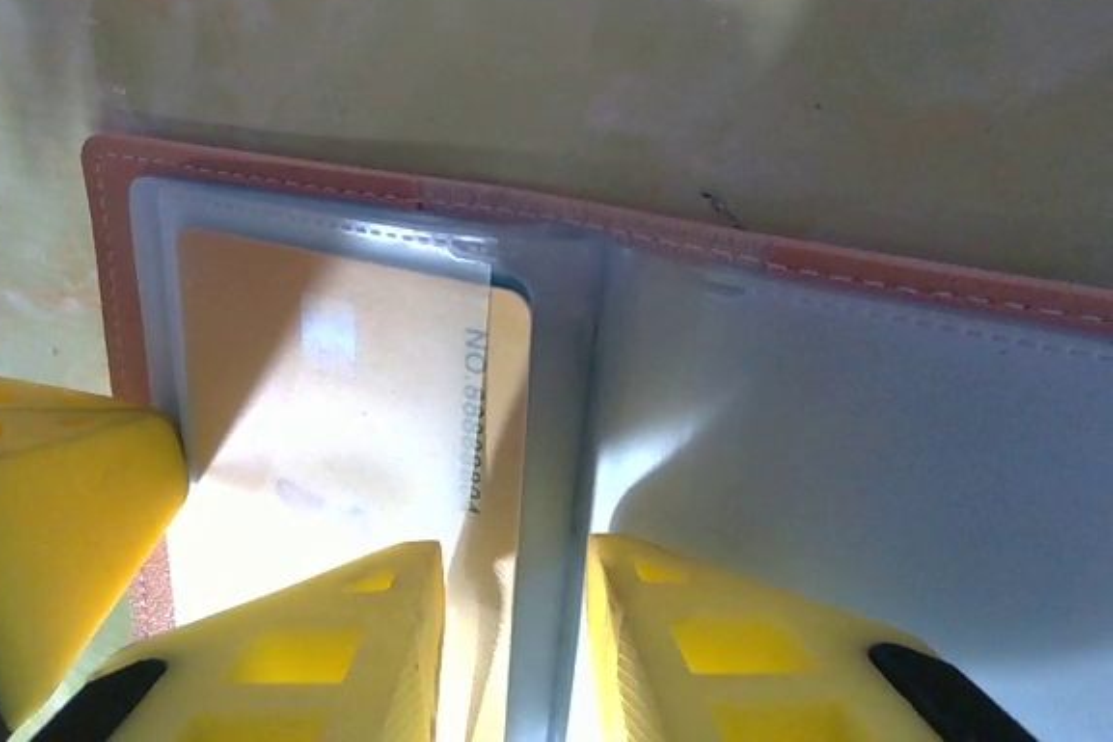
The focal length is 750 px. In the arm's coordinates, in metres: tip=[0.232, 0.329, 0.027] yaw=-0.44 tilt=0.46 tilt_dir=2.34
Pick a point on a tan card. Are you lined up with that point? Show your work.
Tan card: at (355, 415)
Going straight down, the gripper lands at: (528, 554)
Offset right in the picture ≈ -0.024 m
Offset up in the picture ≈ 0.016 m
Picture right, in the arm's axes = (cos(yaw), sin(yaw)) = (cos(-0.44), sin(-0.44)) = (0.905, -0.426)
Picture up, in the arm's axes = (-sin(yaw), cos(yaw)) = (0.426, 0.905)
Move = offset right × picture right + offset up × picture up = -0.024 × (0.905, -0.426) + 0.016 × (0.426, 0.905) = (-0.015, 0.025) m
Target = tip + move = (0.232, 0.329) + (-0.015, 0.025) = (0.217, 0.354) m
Distance to move = √((-0.015)² + 0.025²) = 0.029 m
Lined up (within 0.02 m)? 0.029 ≥ 0.02, so no
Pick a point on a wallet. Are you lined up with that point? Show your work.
Wallet: at (502, 374)
Going straight down, the gripper lands at: (528, 554)
Offset right in the picture ≈ -0.003 m
Offset up in the picture ≈ 0.025 m
Picture right, in the arm's axes = (cos(yaw), sin(yaw)) = (cos(-0.44), sin(-0.44)) = (0.905, -0.426)
Picture up, in the arm's axes = (-sin(yaw), cos(yaw)) = (0.426, 0.905)
Move = offset right × picture right + offset up × picture up = -0.003 × (0.905, -0.426) + 0.025 × (0.426, 0.905) = (0.008, 0.024) m
Target = tip + move = (0.232, 0.329) + (0.008, 0.024) = (0.240, 0.353) m
Distance to move = √(0.008² + 0.024²) = 0.025 m
Lined up (within 0.02 m)? 0.025 ≥ 0.02, so no
